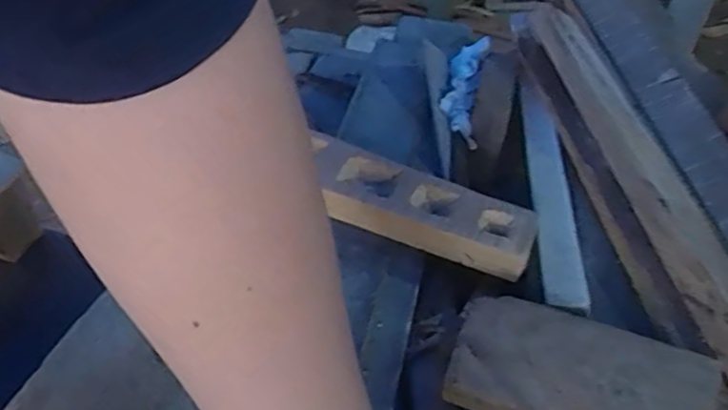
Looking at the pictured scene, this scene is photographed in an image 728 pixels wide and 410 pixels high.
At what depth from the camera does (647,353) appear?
38.6cm

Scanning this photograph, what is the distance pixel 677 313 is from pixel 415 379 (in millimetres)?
185

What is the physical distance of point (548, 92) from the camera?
61.6 cm

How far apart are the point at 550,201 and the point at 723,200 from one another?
0.430 feet

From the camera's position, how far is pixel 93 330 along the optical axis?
41.1 centimetres

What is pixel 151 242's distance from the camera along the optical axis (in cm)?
21.1

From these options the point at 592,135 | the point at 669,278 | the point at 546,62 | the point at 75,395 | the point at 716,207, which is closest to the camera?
the point at 75,395

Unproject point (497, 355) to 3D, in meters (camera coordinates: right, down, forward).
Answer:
(0.079, 0.089, 0.390)

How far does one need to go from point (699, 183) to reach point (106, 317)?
0.455 metres

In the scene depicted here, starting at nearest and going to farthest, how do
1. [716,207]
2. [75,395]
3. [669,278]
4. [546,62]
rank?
[75,395], [669,278], [716,207], [546,62]

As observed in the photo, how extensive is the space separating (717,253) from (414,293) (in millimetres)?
217

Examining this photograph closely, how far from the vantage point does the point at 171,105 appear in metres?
0.197

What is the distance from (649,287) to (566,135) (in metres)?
0.160

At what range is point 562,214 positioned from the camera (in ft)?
1.644

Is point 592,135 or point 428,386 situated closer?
point 428,386

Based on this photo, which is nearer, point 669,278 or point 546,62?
point 669,278

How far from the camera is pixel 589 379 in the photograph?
374 millimetres

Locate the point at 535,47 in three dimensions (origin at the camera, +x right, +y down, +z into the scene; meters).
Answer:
(0.170, -0.157, 0.654)

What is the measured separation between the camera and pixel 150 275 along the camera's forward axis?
0.700ft

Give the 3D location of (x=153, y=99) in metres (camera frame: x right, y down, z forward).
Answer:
(-0.063, -0.031, 0.196)

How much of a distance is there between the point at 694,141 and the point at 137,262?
1.633 ft

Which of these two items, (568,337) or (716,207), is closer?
(568,337)

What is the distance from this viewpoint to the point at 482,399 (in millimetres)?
375
